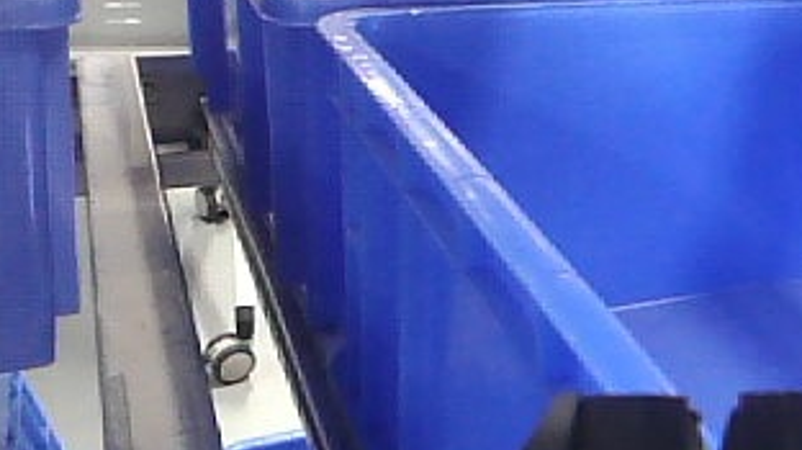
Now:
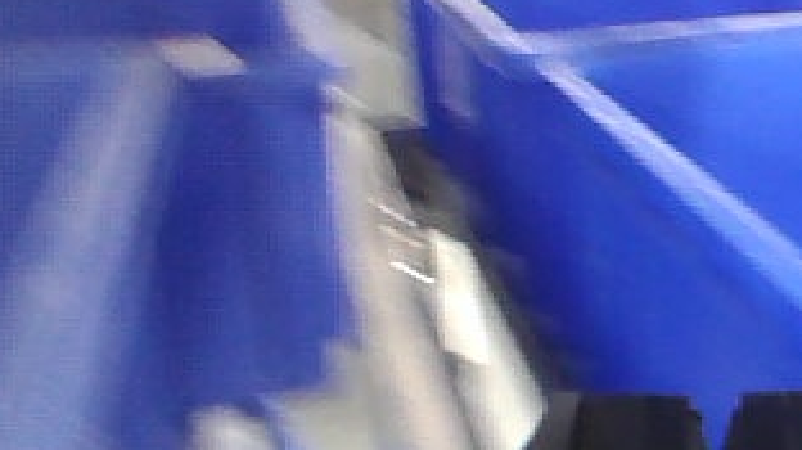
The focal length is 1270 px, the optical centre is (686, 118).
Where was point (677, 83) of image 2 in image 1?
[472, 47]
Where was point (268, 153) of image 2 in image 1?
out of view
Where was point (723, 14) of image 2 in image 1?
out of view
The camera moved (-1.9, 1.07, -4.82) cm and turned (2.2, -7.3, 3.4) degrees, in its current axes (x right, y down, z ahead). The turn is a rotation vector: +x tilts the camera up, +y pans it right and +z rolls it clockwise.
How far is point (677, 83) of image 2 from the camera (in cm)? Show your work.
Match in image 1: (472, 47)
Lens distortion: small
With the camera's turn undone = (472, 47) rotated by (-2.2, 7.3, -3.4) degrees = (634, 104)
Shift in x = 634 - 677 = -43 px
Pixels from centre = 634 - 686 = -52 px
Depth = (focal length * move right - pixels from centre * move ahead) / shift = (1270 * (-1.9) - (-52) * (-4.82)) / (-43) = (-2413 - 250.64) / (-43) = -2663.64 / (-43) = 61.9 cm
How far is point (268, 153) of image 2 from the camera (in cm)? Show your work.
Match in image 1: out of view, so can't triangulate
Estimated depth: about 58.7 cm
